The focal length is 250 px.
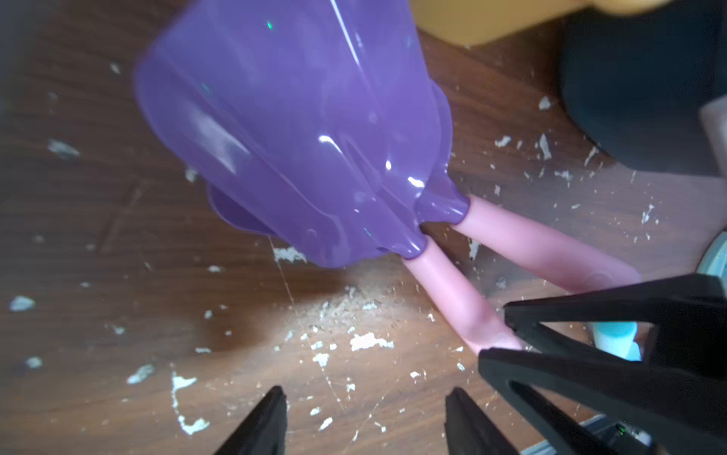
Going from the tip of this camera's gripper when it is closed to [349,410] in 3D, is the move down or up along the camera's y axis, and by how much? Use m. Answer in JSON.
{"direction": "down", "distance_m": 0.046}

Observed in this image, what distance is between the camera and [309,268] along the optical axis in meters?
0.116

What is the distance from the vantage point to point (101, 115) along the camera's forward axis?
0.077m

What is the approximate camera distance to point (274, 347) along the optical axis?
0.391 feet

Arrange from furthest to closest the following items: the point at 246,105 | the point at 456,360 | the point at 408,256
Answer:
the point at 456,360 > the point at 408,256 > the point at 246,105

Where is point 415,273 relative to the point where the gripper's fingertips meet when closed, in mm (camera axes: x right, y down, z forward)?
(27, -32, 37)

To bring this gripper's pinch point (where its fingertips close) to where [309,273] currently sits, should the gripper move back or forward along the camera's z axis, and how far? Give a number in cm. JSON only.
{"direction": "forward", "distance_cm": 2.1}

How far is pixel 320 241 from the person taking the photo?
0.357 feet

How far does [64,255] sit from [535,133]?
218 millimetres

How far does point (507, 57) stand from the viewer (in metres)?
0.128

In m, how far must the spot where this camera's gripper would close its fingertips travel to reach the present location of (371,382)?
0.064

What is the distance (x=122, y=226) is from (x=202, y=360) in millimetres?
58

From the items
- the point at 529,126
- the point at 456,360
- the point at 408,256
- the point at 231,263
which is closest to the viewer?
the point at 231,263

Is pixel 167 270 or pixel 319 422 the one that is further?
pixel 319 422

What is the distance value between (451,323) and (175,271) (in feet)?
0.414

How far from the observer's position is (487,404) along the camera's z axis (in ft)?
0.683

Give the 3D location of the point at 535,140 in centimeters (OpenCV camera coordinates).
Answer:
(10.3, -5.2, 15.1)

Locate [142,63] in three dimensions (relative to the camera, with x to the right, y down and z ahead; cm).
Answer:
(-6.6, -4.8, 7.6)

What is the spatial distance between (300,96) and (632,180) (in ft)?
0.889

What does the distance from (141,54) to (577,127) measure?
0.223 meters

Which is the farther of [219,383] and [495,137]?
[495,137]

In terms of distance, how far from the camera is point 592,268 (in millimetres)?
118

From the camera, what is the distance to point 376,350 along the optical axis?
146mm

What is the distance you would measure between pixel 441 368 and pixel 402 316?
0.188ft

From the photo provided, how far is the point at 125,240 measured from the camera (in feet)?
0.285

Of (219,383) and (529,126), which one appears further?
(529,126)

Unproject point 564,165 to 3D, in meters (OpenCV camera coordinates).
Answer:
(0.133, -0.043, 0.168)
